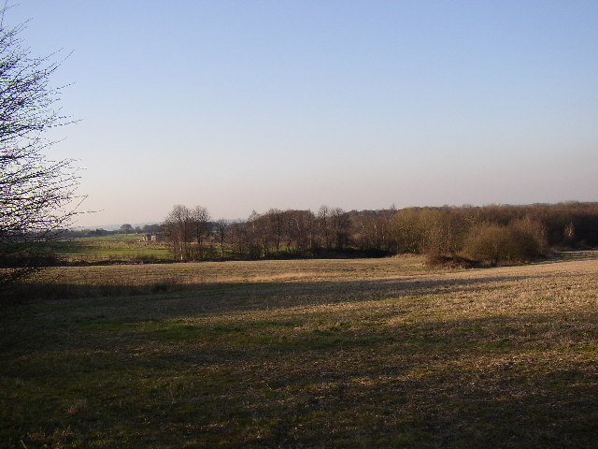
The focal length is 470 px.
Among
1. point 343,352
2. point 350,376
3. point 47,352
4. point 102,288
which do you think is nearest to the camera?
point 350,376

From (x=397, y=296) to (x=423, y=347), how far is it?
11.2m

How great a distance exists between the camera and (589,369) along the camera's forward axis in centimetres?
771

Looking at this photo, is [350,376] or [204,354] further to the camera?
[204,354]

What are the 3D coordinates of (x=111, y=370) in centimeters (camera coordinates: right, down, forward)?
(-428, 334, 1065)

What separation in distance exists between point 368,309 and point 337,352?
271 inches

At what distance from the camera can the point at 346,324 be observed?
14.4 m

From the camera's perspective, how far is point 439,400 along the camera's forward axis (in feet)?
23.3

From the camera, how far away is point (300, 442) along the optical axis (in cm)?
615

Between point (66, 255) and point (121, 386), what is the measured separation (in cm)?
292

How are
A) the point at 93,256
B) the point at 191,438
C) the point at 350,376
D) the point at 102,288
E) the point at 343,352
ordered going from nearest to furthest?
the point at 191,438 < the point at 350,376 < the point at 343,352 < the point at 102,288 < the point at 93,256

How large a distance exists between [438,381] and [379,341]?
356 cm

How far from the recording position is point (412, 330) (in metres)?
12.4

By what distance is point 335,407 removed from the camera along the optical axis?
7.28 meters

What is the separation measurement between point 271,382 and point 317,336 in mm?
4092

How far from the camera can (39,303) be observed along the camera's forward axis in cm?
815

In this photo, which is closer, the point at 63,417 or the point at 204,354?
the point at 63,417

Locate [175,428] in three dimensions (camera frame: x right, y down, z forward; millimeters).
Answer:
(-1862, 3070, 7008)

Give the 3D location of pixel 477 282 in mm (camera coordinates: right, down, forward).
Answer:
(10595, 3403, 27594)

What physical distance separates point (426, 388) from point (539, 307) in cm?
862

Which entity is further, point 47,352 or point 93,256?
point 93,256

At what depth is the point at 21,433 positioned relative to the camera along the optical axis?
7.16 meters

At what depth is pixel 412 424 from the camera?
6367mm
